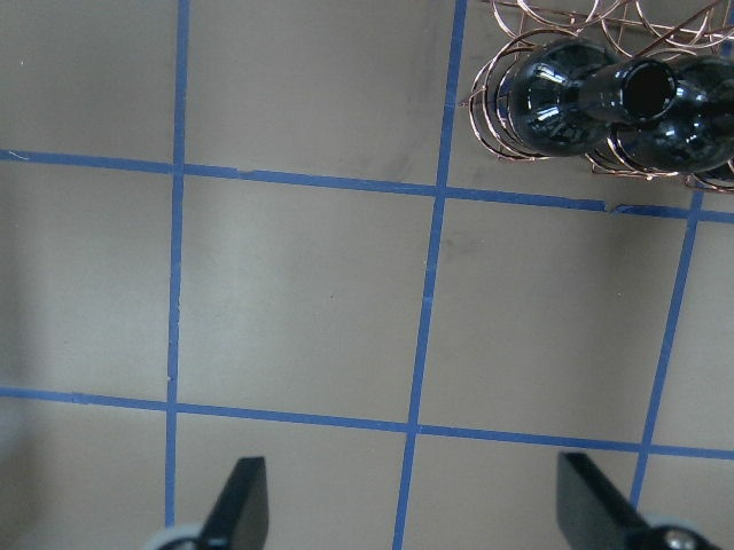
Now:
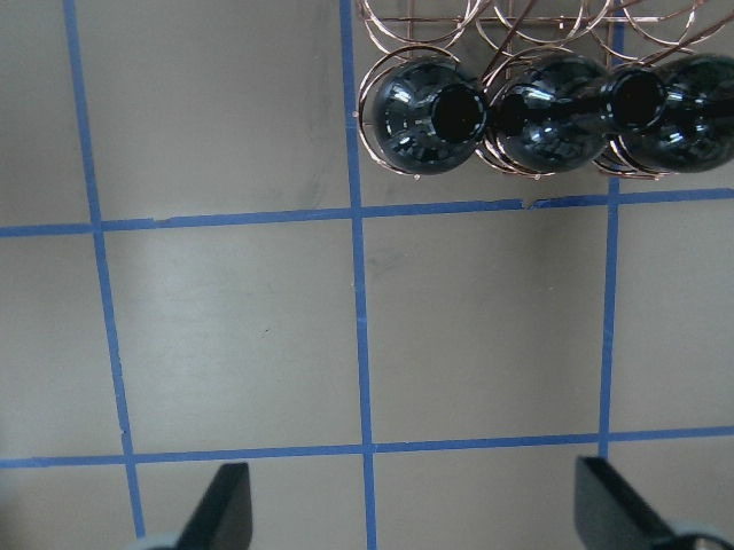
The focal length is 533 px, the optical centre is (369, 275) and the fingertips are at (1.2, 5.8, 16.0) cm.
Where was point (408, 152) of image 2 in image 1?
[542, 130]
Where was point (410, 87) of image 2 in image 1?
[558, 67]
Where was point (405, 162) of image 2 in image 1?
[534, 138]
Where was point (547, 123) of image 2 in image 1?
[696, 119]
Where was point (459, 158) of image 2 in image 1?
[586, 145]
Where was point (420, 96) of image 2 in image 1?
[573, 77]
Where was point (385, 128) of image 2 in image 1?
[526, 103]
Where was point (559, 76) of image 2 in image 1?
[702, 77]
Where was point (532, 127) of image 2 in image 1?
[669, 123]
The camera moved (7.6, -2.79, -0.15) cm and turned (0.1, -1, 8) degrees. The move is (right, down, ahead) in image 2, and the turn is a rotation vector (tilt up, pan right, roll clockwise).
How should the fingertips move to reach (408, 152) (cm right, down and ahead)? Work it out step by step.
Match in image 1: (542, 130)
Lens distortion: small
Without the rotation = (542, 130) rotated by (-0.1, 1, -8) degrees = (530, 107)
Parallax in x = 530 - 408 = 122 px
Pixels from centre = 530 - 369 = 161 px
Depth = (focal length * move right - pixels from centre * move ahead) / parallax = (533 * 7.6 - 161 * (-0.15)) / 122 = (4050.8 - (-24.15)) / 122 = 4074.95 / 122 = 33.4 cm
Right of the camera = (x - centre x) * depth / focal length = (408 - 369) * 33.4 / 533 = 2.4 cm
Down from the camera = (y - centre y) * depth / focal length = (152 - 275) * 33.4 / 533 = -7.7 cm
Offset = (right, down, depth) - fingertips = (2.4, -7.7, 33.4) - (1.2, 5.8, 16.0) = (1.2, -13.5, 17.4) cm
Would closing now pinch that exact spot? no
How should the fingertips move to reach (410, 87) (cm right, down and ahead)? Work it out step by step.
Match in image 1: (558, 67)
Lens distortion: small
Without the rotation = (558, 67) rotated by (-0.1, 1, -8) degrees = (537, 42)
Parallax in x = 537 - 410 = 127 px
Pixels from centre = 537 - 369 = 168 px
Depth = (focal length * move right - pixels from centre * move ahead) / parallax = (533 * 7.6 - 168 * (-0.15)) / 127 = (4050.8 - (-25.2)) / 127 = 4076 / 127 = 32.1 cm
Right of the camera = (x - centre x) * depth / focal length = (410 - 369) * 32.1 / 533 = 2.5 cm
Down from the camera = (y - centre y) * depth / focal length = (87 - 275) * 32.1 / 533 = -11.3 cm
Offset = (right, down, depth) - fingertips = (2.5, -11.3, 32.1) - (1.2, 5.8, 16.0) = (1.3, -17.1, 16.1) cm
Would closing now pinch that exact spot? no
